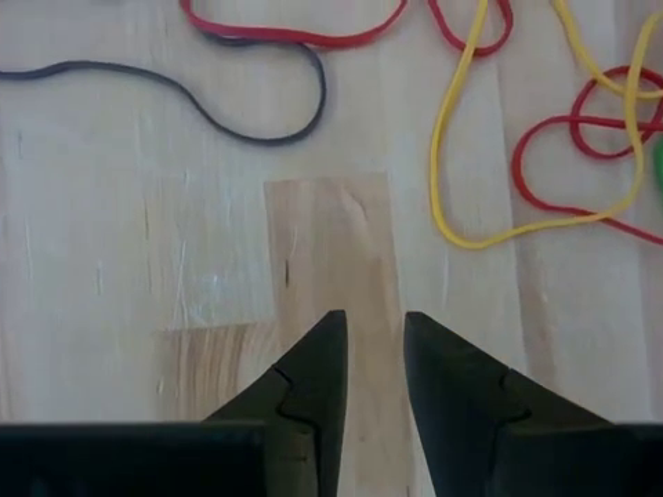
What's the range from the camera to point column 384, row 347? Tell me briefly.
Answer: The depth of point column 384, row 347 is 15.7 centimeters.
Distance of point column 39, row 83 from the lens? Tell me briefly.
Answer: Point column 39, row 83 is at a depth of 15.3 centimeters.
how far is point column 442, row 336 from point column 384, row 347 in real life
Tell me briefly.
Answer: From point column 384, row 347 to point column 442, row 336 it is 6.9 centimeters.
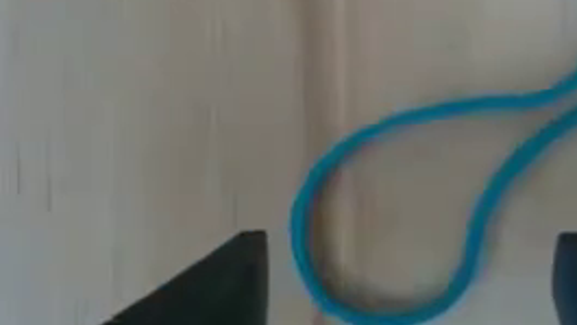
What's the range from the camera to point column 155, row 169? Tell me briefly.
Answer: The depth of point column 155, row 169 is 12.1 centimeters.
Distance of point column 364, row 29 from the lens? Tell me briefly.
Answer: Point column 364, row 29 is at a depth of 11.1 centimeters.
how far is point column 532, row 293 from point column 70, row 247 in real life
Tell me briefly.
Answer: From point column 70, row 247 to point column 532, row 293 it is 7.9 centimeters.
